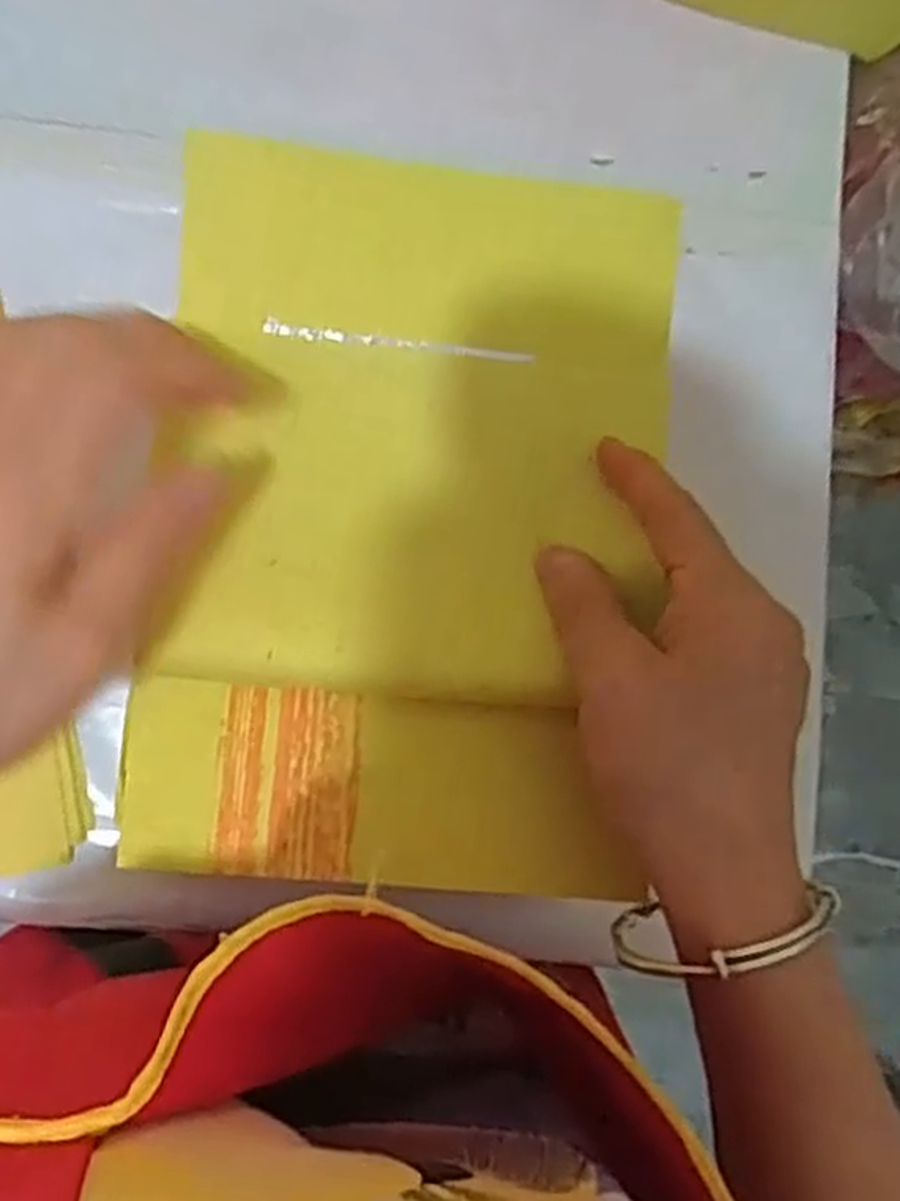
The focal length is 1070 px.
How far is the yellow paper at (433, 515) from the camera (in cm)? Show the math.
Edge pixels: (443, 165), (384, 885)
Real size ≈ 22.0 cm
Size in pixels = √((443 − 384)² + (885 − 165)²) = 722 px
Distance = focal length × real size / size in pixels = 1070 × 22.0 / 722 = 32.6 cm
